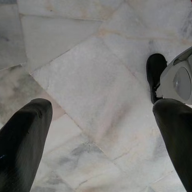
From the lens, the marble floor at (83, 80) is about 63.7 centimeters away.
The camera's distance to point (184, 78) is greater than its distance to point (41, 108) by 18.3 centimeters.
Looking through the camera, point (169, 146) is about 8.7 centimeters away.
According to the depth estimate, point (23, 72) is 67.3 centimeters from the camera.
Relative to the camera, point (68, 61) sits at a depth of 62.9 centimeters.
